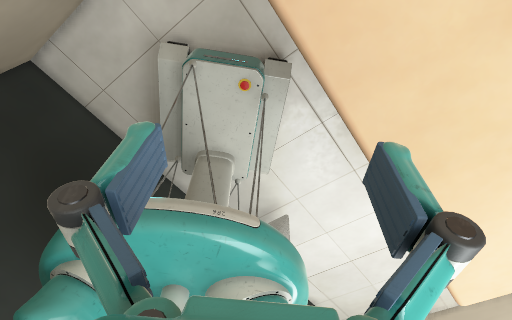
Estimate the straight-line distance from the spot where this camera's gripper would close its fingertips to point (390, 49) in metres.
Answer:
0.393

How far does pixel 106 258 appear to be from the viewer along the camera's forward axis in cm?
7.6

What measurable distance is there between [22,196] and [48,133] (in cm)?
29.6

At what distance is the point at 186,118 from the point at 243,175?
35.8cm

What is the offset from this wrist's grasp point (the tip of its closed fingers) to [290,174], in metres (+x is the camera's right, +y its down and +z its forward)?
(0.183, 0.083, 1.432)

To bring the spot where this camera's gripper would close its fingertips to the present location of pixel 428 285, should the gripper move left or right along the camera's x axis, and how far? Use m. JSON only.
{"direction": "right", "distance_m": 0.044}

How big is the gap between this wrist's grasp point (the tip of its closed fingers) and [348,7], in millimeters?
361

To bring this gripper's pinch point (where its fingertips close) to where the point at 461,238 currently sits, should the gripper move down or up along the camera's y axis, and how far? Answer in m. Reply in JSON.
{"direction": "down", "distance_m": 0.027}

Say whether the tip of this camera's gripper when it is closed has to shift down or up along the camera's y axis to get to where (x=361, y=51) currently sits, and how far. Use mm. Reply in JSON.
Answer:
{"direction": "up", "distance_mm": 161}

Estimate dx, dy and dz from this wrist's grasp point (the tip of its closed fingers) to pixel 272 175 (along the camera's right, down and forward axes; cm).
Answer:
(8.5, 8.8, 143.7)

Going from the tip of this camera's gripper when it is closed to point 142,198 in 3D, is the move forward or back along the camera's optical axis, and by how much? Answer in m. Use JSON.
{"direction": "back", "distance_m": 0.019}

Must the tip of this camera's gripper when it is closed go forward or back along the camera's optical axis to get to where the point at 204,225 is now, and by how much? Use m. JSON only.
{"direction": "forward", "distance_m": 0.336}

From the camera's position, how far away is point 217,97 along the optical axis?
42.55 inches

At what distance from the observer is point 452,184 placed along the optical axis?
586 millimetres

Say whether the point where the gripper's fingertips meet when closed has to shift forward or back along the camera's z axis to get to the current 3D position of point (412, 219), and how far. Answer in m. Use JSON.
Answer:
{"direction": "back", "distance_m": 0.041}

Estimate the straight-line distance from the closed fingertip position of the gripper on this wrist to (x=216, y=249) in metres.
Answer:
0.377

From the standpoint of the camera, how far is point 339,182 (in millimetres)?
1597

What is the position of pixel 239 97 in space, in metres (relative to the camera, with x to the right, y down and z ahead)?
(-0.062, -0.235, 1.080)

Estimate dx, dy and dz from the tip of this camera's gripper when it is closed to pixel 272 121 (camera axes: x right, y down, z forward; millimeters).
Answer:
(64, -158, 1072)

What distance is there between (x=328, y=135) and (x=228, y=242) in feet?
3.488
